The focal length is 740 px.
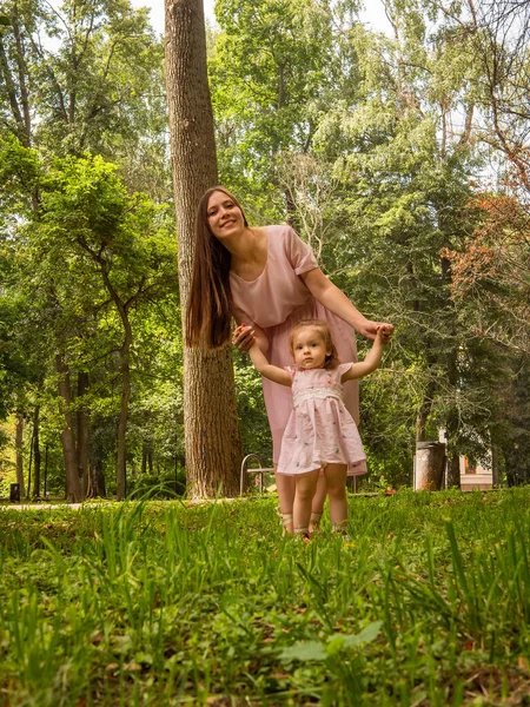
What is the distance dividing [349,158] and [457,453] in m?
9.87

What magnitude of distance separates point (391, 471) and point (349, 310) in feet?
94.4

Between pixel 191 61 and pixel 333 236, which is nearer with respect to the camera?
pixel 191 61

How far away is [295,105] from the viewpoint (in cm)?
2745

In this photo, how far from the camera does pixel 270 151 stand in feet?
93.2

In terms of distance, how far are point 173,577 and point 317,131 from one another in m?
24.0

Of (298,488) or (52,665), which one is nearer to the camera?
(52,665)

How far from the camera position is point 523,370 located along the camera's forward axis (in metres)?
27.3

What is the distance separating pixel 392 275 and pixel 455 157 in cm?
443

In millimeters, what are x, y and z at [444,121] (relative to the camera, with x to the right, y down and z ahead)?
(5796, -7468, 23844)

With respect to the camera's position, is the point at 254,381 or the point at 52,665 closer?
the point at 52,665

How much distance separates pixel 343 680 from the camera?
1458mm

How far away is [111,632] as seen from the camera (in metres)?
1.79

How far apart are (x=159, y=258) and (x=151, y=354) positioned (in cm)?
471

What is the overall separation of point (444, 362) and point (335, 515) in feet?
61.8

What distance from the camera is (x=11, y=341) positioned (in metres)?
18.7

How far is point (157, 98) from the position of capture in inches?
1202

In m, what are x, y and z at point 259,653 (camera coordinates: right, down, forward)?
(-0.01, 0.68, 1.68)

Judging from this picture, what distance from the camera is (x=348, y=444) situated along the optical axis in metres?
3.83

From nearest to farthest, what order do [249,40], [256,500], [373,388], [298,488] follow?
[298,488] < [256,500] < [373,388] < [249,40]

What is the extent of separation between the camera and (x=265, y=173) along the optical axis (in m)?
27.5

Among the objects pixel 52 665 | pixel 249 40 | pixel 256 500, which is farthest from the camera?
pixel 249 40

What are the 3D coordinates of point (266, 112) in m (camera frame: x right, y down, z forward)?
(0.07, -9.17, 28.14)
